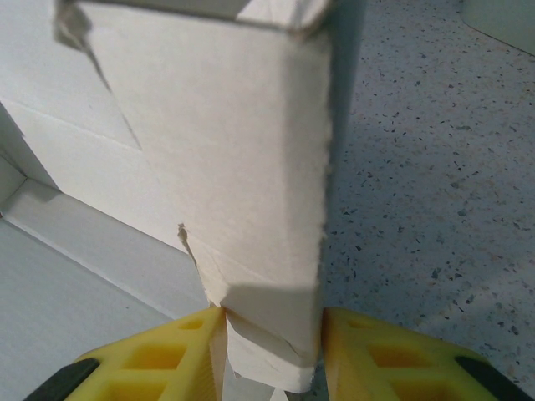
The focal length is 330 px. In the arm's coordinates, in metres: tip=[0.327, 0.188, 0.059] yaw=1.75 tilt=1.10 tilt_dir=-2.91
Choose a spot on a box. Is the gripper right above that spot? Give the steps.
Box: pixel (192, 114)
Going straight down, the gripper lands at: (273, 325)
Offset right in the picture ≈ -0.004 m
Offset up in the picture ≈ 0.010 m
Picture right, in the arm's axes = (cos(yaw), sin(yaw)) = (cos(1.75), sin(1.75)) = (-0.178, 0.984)
Picture up, in the arm's axes = (-sin(yaw), cos(yaw)) = (-0.984, -0.178)
Move = offset right * picture right + offset up * picture up = -0.004 * (-0.178, 0.984) + 0.010 * (-0.984, -0.178) = (-0.009, -0.006) m
New position = tip + move = (0.327, 0.188) + (-0.009, -0.006) = (0.318, 0.182) m
Distance to move = sqrt((-0.009)^2 + (-0.006)^2) = 0.011 m
Lined up (within 0.02 m)? 0.011 < 0.02, so yes
